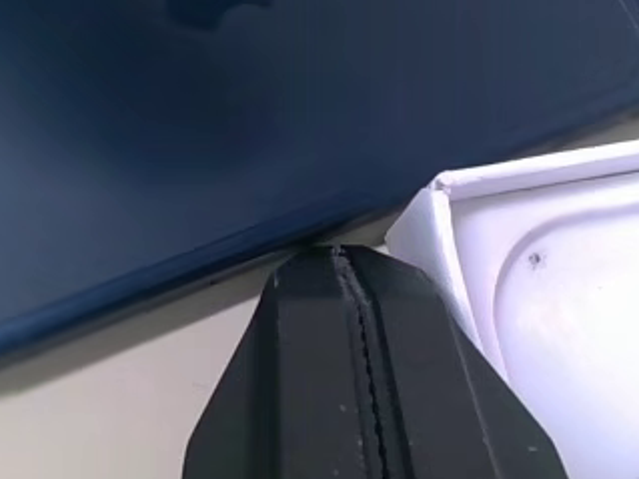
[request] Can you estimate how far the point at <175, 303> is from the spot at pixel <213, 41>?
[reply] 36 millimetres
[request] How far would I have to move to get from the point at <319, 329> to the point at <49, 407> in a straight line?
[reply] 40 millimetres
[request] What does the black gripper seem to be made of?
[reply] Plastic, by the look of it
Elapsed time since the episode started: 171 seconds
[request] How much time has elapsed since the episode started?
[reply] 171 seconds
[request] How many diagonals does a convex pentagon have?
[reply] A convex pentagon has five diagonals.
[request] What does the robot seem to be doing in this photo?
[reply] Reaching toward a dark blue object
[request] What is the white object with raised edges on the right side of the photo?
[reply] It looks like a white open box or tray with a raised rim.
